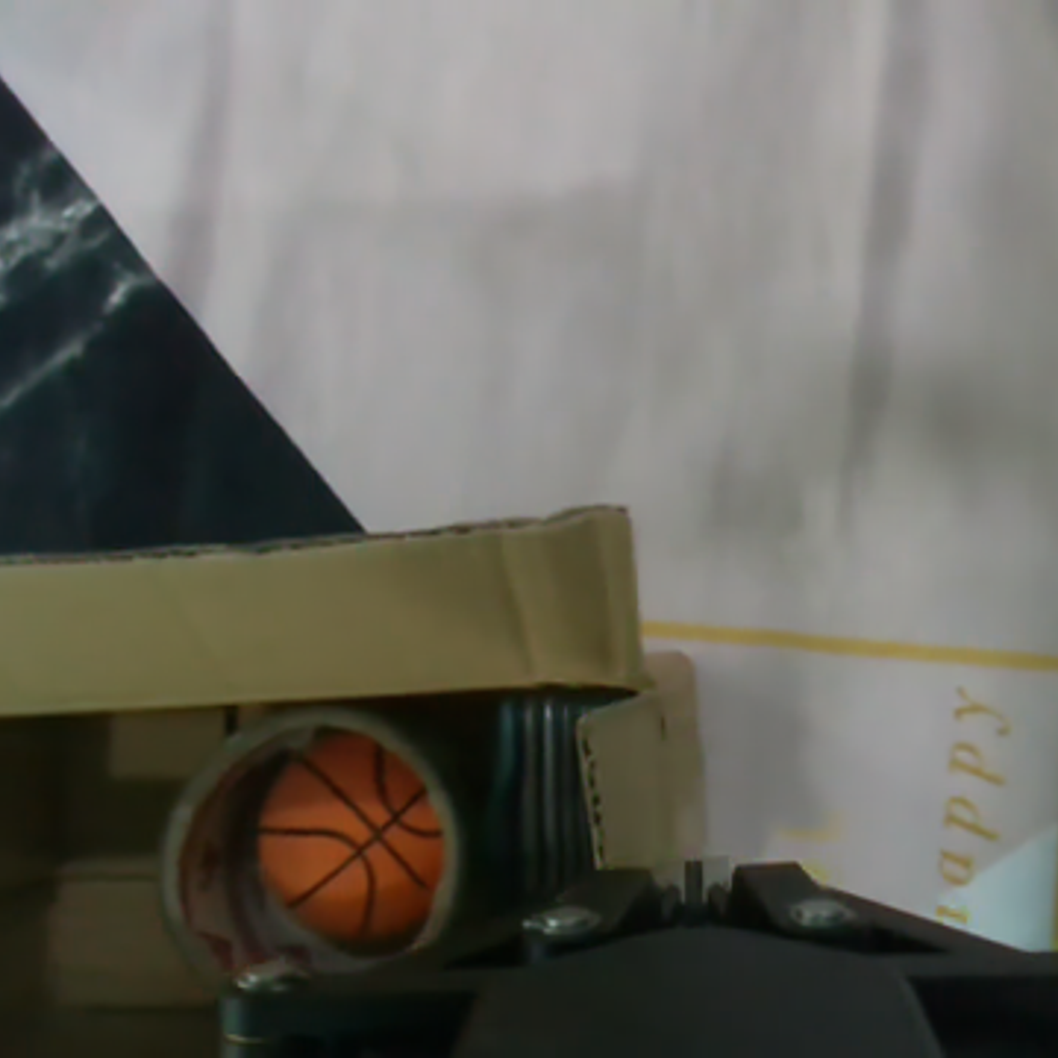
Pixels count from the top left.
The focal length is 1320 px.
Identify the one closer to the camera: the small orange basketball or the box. box
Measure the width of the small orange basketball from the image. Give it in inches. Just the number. 2.1
